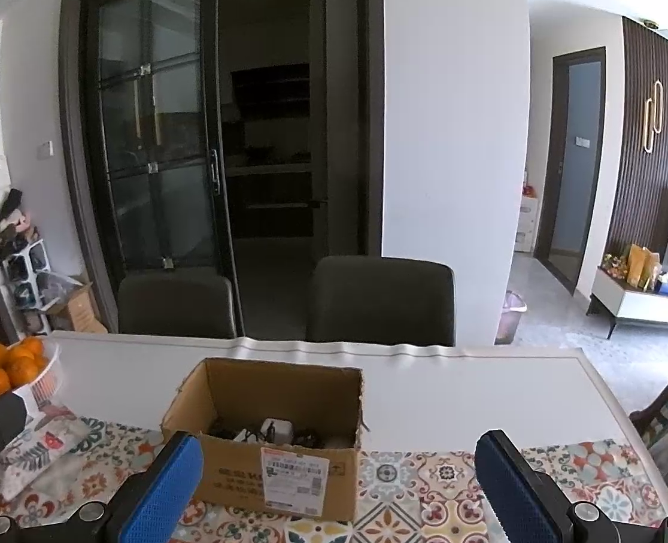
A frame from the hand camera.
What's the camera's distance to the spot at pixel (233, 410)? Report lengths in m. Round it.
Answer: Approx. 0.53 m.
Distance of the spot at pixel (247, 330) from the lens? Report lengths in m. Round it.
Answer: Approx. 2.20 m.
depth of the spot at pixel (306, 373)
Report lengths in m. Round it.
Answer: Approx. 0.48 m.
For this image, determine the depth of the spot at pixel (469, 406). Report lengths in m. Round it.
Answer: Approx. 0.60 m.
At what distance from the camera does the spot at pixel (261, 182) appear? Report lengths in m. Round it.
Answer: Approx. 3.42 m.
